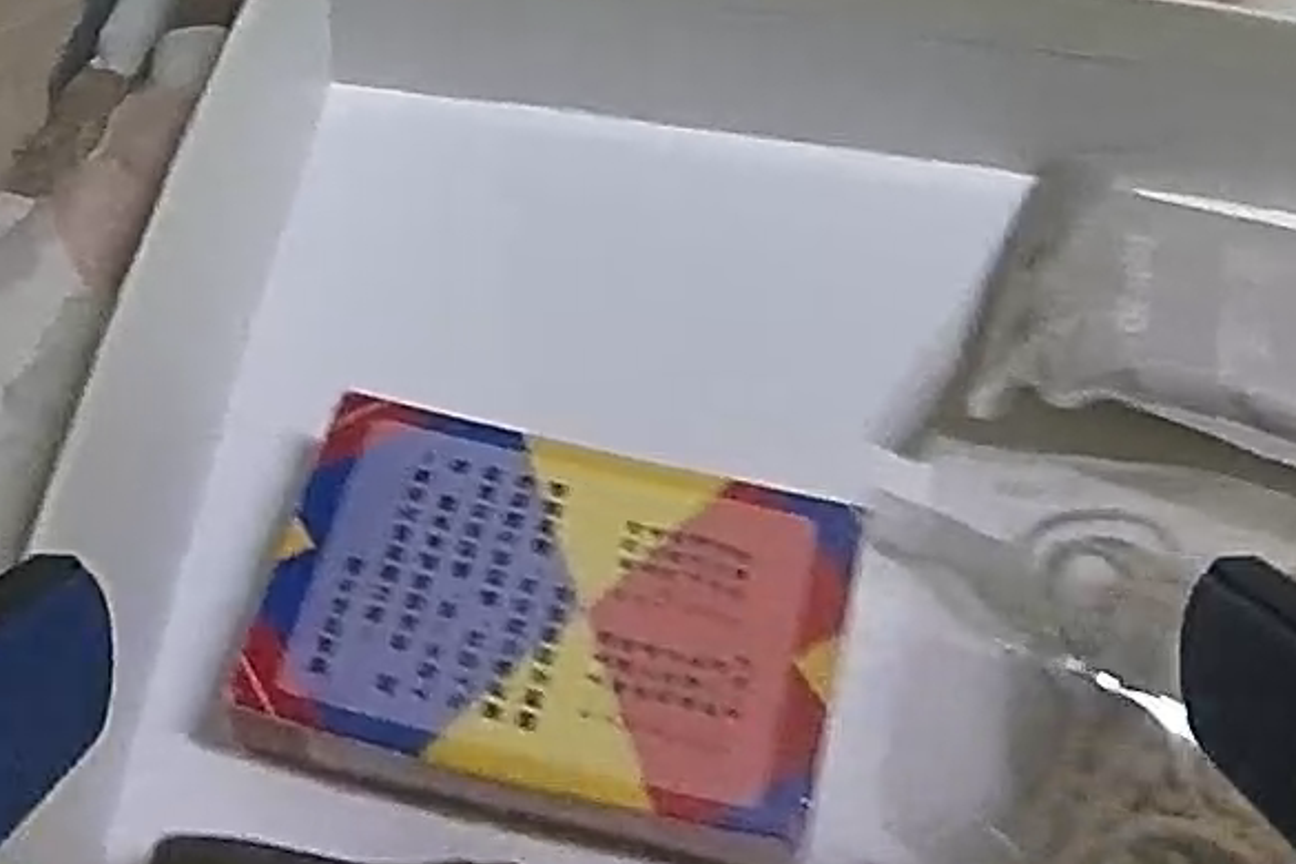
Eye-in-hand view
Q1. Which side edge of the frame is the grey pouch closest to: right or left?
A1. right

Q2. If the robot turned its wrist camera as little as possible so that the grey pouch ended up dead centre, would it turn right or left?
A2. right

